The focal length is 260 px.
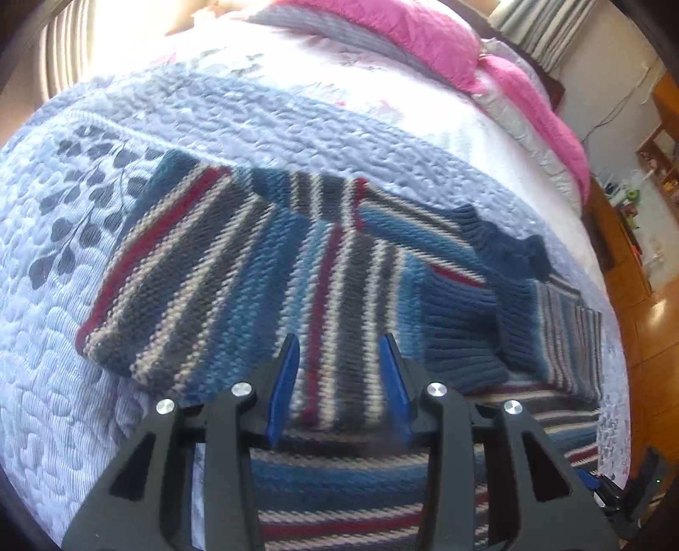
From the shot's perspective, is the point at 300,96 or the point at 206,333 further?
the point at 300,96

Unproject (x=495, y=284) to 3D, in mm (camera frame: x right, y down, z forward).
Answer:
(157, 5, 230)

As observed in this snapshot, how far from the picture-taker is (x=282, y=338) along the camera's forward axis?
0.480 feet

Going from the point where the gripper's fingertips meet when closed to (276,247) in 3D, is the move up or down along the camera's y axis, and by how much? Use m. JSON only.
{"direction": "up", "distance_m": 0.056}

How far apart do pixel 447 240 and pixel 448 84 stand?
60.8 centimetres

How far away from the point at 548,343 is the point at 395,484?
23.5cm

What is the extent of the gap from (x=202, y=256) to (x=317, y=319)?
83mm

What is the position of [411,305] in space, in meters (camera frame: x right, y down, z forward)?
(0.052, 0.019, 0.183)

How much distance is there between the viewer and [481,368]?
169 millimetres

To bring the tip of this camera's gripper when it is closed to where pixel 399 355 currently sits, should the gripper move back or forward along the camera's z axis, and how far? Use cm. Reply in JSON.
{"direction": "back", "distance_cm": 2.9}

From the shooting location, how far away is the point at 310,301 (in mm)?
163

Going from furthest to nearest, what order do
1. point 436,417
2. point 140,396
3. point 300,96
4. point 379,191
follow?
point 300,96 → point 379,191 → point 140,396 → point 436,417

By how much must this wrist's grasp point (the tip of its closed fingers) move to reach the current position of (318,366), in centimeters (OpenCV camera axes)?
(-1.2, 1.6, 1.5)

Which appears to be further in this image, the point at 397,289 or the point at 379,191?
the point at 379,191

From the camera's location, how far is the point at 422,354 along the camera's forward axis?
0.549 feet

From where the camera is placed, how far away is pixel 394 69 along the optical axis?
1.508ft

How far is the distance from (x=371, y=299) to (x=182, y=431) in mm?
139

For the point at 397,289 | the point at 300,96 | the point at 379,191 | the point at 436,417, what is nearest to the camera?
the point at 436,417

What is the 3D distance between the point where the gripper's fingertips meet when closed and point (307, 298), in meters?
0.045

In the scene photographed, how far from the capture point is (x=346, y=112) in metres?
0.288

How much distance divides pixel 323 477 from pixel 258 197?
0.204 metres

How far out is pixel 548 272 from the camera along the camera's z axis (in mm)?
292

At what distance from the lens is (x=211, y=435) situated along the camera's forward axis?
0.055m

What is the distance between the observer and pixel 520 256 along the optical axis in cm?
28.0

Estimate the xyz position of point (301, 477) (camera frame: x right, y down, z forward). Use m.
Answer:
(-0.022, 0.112, 0.115)

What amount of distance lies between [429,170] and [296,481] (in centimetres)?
33.9

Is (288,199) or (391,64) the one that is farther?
(391,64)
